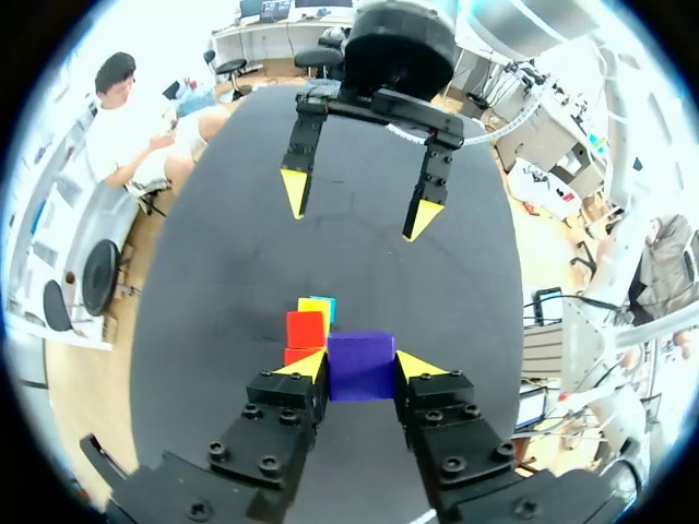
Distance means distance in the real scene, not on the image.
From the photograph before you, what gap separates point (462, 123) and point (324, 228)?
0.818ft

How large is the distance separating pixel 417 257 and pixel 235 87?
100.55 inches

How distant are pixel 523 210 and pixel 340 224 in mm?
1850

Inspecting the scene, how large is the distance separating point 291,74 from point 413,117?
2.698 meters

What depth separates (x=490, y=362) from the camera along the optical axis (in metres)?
0.307

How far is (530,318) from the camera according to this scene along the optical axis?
0.805m

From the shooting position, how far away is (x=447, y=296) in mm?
335

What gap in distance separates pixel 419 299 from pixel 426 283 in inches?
1.12

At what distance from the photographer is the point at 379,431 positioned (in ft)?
0.840

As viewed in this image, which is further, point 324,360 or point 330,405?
point 330,405

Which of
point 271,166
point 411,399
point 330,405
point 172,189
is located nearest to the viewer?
point 411,399

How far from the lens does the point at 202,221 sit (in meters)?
0.320

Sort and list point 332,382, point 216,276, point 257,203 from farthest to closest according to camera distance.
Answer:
point 257,203 → point 216,276 → point 332,382

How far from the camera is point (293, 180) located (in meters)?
0.162

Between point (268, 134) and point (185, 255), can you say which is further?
point (268, 134)

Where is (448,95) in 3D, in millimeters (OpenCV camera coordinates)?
(1042, -2033, 2013)

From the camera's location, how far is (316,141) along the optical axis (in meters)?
0.155

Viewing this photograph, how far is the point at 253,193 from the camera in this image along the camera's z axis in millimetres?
350

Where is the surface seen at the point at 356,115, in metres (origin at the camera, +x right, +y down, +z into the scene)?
(-0.003, -0.121, 0.154)

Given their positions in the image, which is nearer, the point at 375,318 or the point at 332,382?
the point at 332,382

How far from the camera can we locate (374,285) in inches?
12.82

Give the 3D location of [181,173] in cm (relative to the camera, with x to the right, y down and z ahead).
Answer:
(-70.6, -37.3, 65.0)

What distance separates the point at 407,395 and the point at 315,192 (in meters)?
0.352
